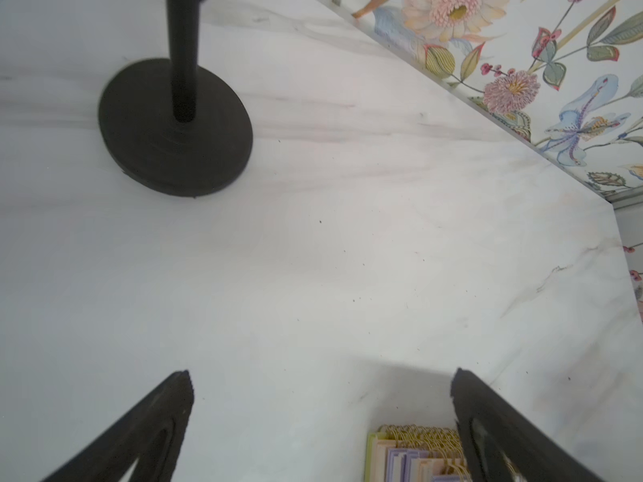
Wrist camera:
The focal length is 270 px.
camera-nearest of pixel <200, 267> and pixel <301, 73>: Pixel <200, 267>
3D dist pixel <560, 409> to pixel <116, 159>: 560 mm
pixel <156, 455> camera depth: 82 mm
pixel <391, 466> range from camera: 203 mm
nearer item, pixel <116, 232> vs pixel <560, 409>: Pixel <116, 232>
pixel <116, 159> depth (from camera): 191 mm
